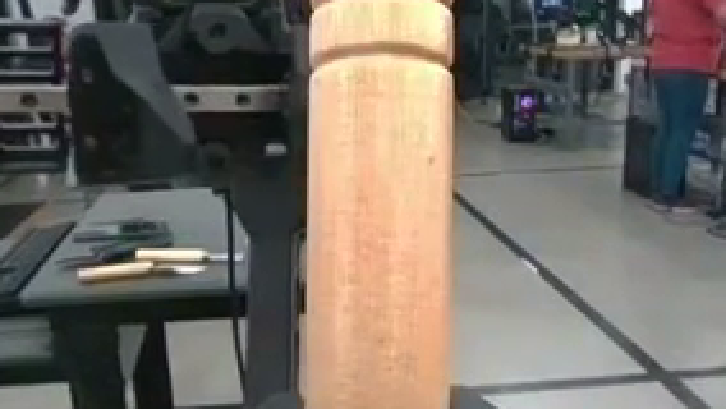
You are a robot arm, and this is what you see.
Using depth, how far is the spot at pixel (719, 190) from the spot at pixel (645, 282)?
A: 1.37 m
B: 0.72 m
A
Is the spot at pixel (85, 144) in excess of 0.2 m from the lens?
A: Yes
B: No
A
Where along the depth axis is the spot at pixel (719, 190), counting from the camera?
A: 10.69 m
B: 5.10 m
B
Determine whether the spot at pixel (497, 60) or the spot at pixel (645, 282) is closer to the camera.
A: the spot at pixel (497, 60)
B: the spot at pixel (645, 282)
B
